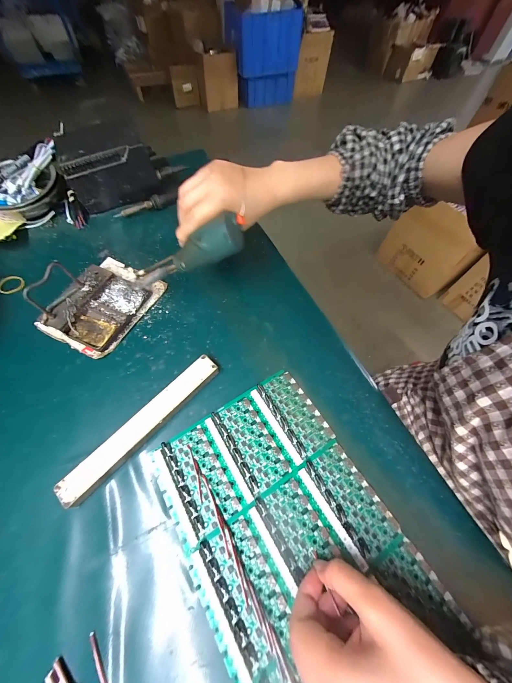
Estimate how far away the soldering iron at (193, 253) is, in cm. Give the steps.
Opposite edges: (136, 282), (236, 215)
Real size parallel to the image plane ≈ 15.5 cm
Size in the image = √((236 - 136)² + (282 - 215)²) = 120 px
Focal length ≈ 240 px
Distance from the camera = focal length × real size / size in the image = 240 × 15.5 / 120 = 31.0 cm
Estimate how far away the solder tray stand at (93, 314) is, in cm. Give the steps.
Opposite edges: (34, 324), (167, 284)
Real size parallel to the image plane ≈ 19.7 cm
Size in the image = √((167 - 34)² + (324 - 284)²) = 139 px
Distance from the camera = focal length × real size / size in the image = 240 × 19.7 / 139 = 34.0 cm
